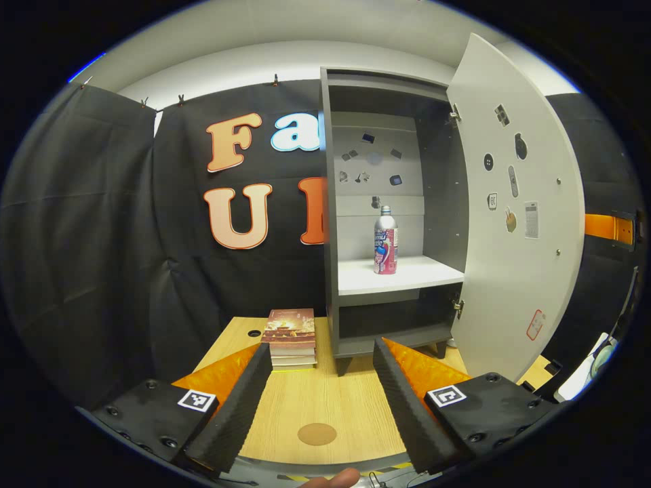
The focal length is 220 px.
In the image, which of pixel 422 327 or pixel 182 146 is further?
pixel 182 146

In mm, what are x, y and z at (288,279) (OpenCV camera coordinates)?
(-160, 176, 921)

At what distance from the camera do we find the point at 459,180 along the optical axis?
1.627 ft

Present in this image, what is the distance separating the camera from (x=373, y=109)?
0.609 metres

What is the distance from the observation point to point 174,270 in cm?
83.6

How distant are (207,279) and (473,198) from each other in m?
1.123

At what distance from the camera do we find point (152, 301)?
694 millimetres

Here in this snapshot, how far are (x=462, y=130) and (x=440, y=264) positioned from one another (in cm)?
45.7

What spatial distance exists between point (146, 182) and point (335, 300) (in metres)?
1.019

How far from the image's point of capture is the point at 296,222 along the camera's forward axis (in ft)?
2.905

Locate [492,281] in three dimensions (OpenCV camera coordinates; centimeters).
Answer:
(36.5, 9.1, 36.2)

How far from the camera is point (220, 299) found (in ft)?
3.099

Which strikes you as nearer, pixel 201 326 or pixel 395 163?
pixel 395 163

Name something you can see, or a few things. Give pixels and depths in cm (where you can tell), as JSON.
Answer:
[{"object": "white shelf", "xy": [407, 274], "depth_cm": 53.9}, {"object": "round brown coaster", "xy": [317, 434]}, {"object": "grey cabinet", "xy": [329, 203], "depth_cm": 41.8}]

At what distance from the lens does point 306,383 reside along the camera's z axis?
501mm

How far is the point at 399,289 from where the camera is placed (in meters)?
0.466

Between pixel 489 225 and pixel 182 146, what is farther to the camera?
pixel 182 146

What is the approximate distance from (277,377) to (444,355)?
52.5 cm
